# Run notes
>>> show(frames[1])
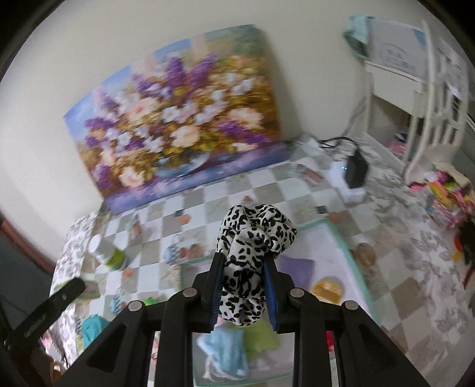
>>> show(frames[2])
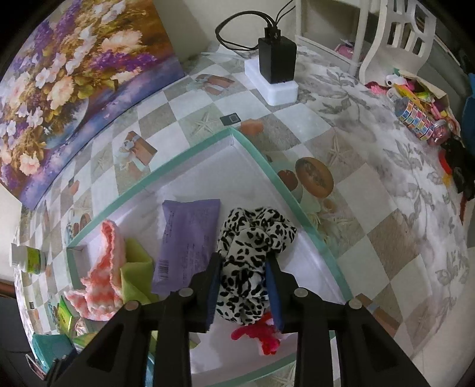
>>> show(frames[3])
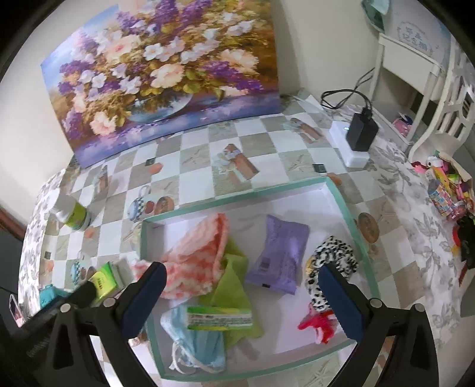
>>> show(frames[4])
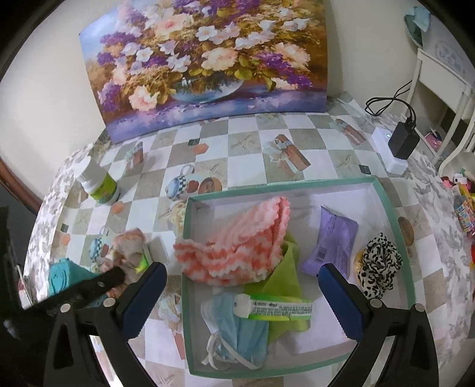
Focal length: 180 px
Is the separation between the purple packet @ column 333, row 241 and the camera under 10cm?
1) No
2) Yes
1
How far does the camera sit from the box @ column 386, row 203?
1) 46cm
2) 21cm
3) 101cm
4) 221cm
2
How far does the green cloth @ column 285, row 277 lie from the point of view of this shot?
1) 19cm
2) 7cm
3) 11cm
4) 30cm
1
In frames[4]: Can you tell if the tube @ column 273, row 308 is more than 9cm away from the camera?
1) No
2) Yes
2
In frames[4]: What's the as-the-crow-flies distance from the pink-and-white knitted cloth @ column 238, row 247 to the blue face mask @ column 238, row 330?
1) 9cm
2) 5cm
1
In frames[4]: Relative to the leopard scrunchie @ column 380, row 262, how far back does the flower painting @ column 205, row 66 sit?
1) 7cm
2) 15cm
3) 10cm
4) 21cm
2
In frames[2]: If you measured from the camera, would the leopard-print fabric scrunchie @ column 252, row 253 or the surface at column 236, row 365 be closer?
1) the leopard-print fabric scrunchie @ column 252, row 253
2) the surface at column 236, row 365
1
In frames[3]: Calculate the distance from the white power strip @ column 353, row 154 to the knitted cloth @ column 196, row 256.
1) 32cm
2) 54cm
1
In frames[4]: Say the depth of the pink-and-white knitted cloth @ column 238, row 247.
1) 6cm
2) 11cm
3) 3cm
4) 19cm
4
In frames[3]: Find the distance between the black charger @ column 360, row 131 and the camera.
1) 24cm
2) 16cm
1
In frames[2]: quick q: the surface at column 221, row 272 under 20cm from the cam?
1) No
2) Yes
2
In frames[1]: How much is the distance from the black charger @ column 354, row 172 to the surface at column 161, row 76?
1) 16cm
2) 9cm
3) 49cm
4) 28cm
3
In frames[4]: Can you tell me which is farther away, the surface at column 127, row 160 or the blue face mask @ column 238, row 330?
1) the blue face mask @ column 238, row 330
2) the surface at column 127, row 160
2
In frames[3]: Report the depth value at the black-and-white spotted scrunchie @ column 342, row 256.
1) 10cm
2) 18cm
2
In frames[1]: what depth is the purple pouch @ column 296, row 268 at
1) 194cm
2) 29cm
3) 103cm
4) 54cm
2
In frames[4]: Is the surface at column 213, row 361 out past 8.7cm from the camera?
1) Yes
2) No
1
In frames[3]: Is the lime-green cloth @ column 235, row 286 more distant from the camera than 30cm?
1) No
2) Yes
1
